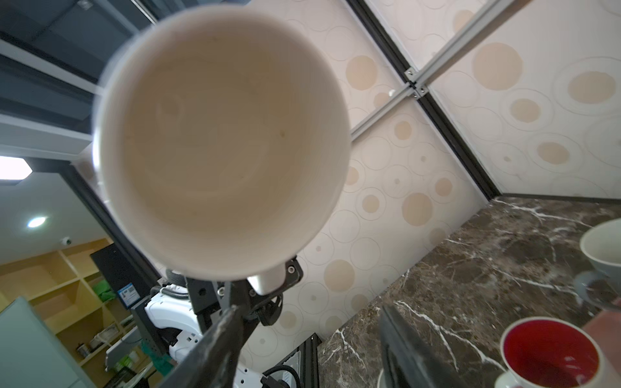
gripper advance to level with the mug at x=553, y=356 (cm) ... 9.2
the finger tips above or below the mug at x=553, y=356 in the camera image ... above
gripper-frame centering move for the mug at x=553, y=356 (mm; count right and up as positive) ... 308, -209
